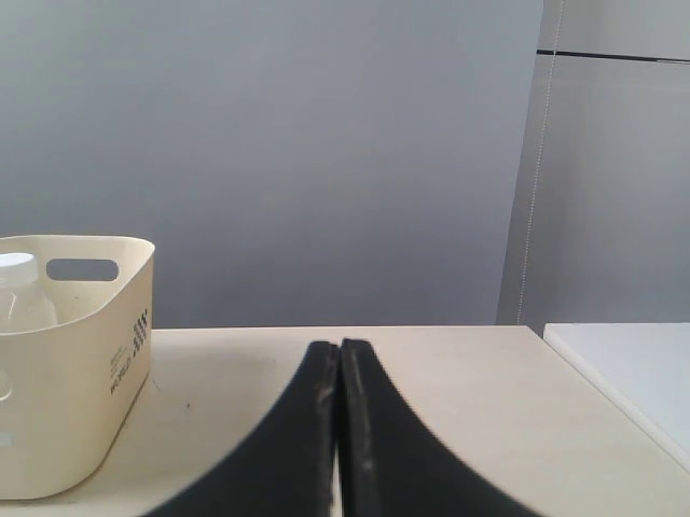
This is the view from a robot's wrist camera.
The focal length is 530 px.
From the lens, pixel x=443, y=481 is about 6.7 cm away.
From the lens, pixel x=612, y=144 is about 99.3 cm away.
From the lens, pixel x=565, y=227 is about 103.6 cm away.
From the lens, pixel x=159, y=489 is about 42.1 cm away.
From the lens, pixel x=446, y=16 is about 85.5 cm away.
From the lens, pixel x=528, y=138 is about 97.7 cm away.
